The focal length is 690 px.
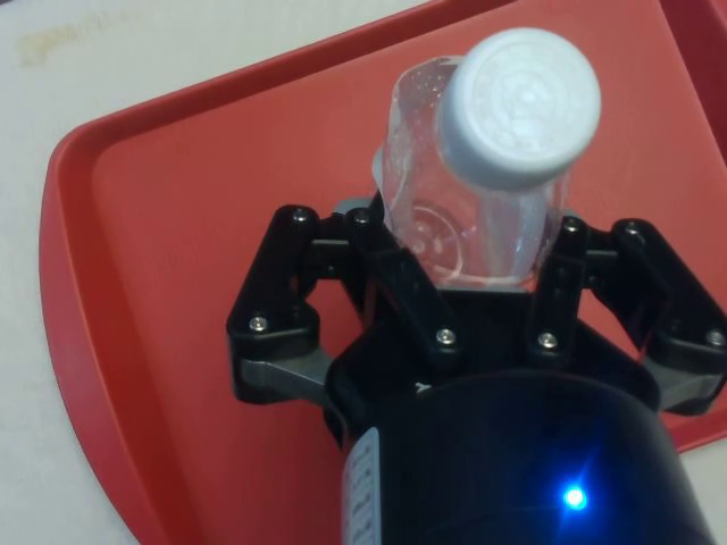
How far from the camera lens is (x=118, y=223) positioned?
1.225 feet

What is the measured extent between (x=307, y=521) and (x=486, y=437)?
269 millimetres

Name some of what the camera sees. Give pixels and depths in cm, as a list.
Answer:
- tray [170, 237]: 37.3 cm

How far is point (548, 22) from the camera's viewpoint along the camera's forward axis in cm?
37.8

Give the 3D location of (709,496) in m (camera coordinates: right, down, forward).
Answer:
(0.176, 0.108, 0.357)

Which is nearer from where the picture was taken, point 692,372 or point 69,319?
point 692,372

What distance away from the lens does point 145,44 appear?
1.257 ft

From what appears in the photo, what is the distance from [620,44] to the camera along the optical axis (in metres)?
0.38

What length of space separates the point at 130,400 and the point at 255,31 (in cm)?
20.8

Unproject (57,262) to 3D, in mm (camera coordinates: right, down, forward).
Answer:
(-154, -11, 348)

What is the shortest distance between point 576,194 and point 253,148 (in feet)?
0.57

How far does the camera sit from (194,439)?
363mm

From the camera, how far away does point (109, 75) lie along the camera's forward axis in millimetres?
382

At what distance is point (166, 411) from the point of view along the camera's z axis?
36.3 centimetres

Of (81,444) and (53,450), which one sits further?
(53,450)

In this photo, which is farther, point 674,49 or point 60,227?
point 674,49

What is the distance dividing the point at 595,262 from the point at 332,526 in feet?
0.76

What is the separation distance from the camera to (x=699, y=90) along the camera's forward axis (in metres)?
0.37
